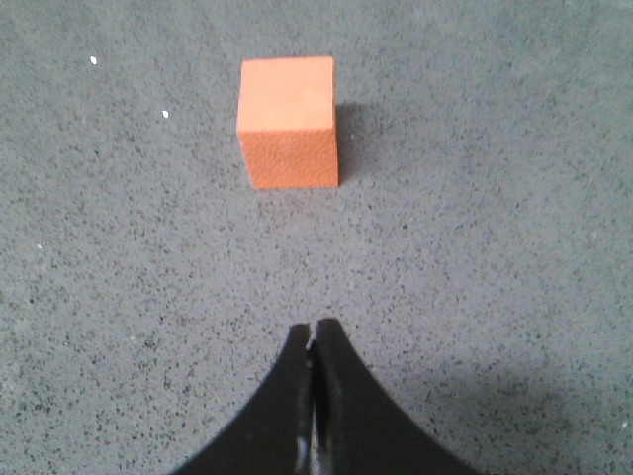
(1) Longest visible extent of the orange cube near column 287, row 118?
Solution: 8.3 centimeters
